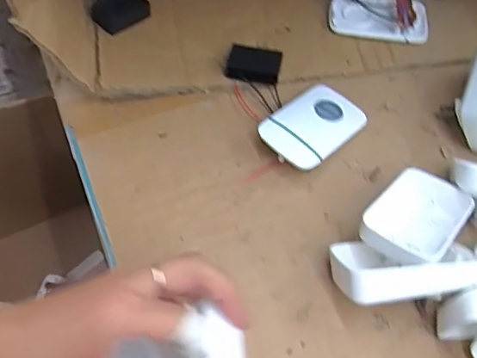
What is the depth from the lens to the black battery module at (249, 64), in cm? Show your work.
Opposite edges: (226, 60), (280, 69)
True size across the view ≈ 5.0 cm
Size in pixels = √((280 - 226)² + (69 - 60)²) = 55 px
Focal length ≈ 480 px
Distance = focal length · true size / size in pixels = 480 · 5.0 / 55 = 43.6 cm
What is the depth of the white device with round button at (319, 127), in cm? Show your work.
Opposite edges: (278, 154), (347, 98)
True size across the view ≈ 7.8 cm
Size in pixels = √((347 - 278)² + (154 - 98)²) = 89 px
Distance = focal length · true size / size in pixels = 480 · 7.8 / 89 = 42.1 cm
